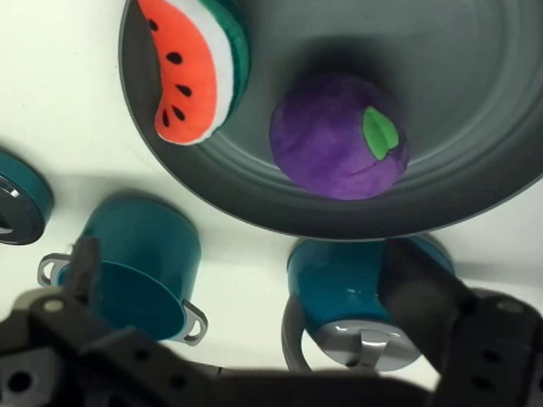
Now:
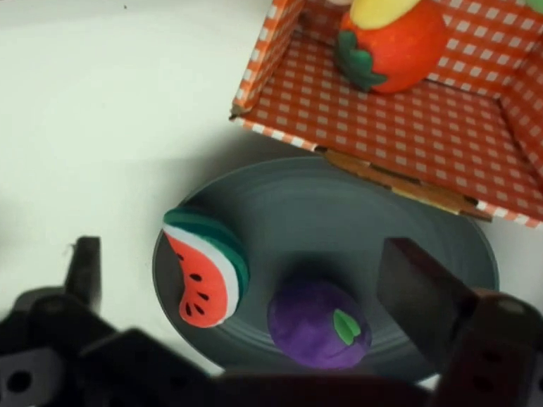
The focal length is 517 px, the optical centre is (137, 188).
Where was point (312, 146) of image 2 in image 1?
out of view
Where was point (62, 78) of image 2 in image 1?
out of view
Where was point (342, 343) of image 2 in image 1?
[371, 156]
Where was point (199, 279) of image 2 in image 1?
[179, 60]
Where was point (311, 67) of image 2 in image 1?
out of view
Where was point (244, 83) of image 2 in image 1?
out of view
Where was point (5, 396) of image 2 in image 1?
on the gripper
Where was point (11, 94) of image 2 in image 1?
out of view
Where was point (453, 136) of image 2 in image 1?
out of view
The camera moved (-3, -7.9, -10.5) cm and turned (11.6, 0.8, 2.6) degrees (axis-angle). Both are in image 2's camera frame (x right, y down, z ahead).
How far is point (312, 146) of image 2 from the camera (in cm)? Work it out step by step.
In image 1: out of view, so can't triangulate
Depth by eye: about 26.3 cm
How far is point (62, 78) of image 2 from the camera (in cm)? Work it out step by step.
In image 1: out of view, so can't triangulate
Depth by eye: about 38.9 cm
